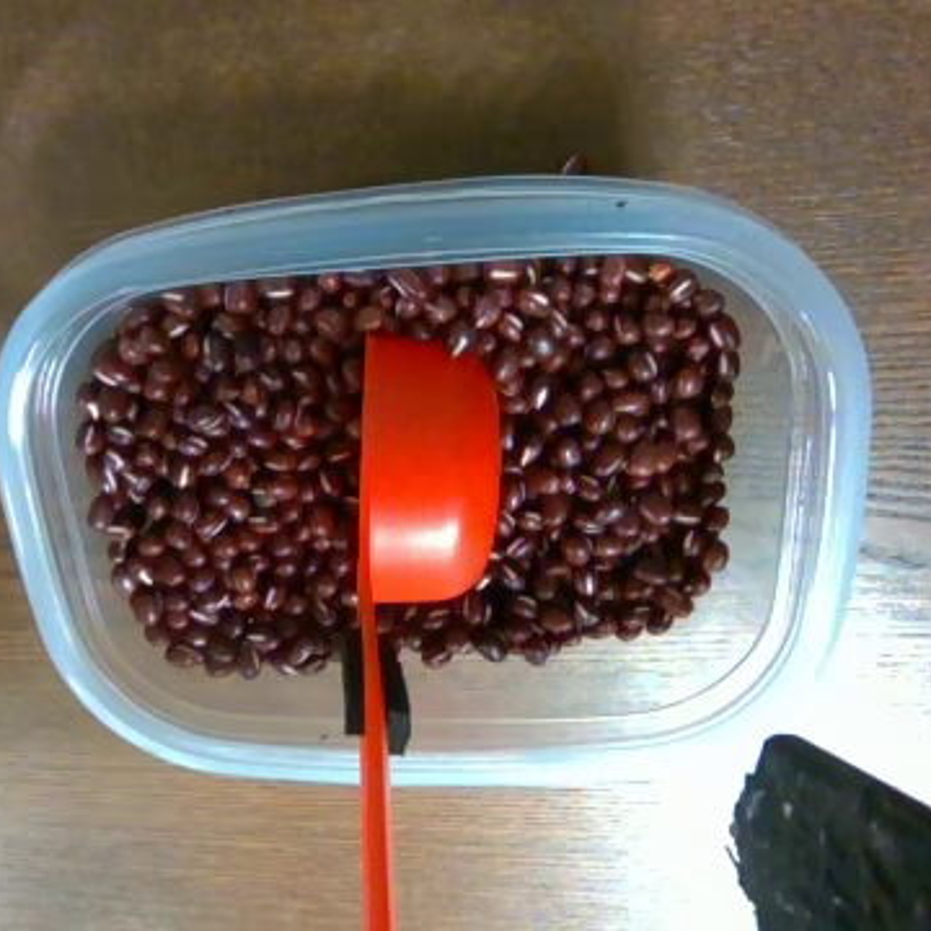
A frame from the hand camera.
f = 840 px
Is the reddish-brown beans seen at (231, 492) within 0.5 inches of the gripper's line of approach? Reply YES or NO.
NO.
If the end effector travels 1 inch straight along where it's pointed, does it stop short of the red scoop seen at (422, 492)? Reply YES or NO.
YES.
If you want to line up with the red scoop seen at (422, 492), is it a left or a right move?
Right.
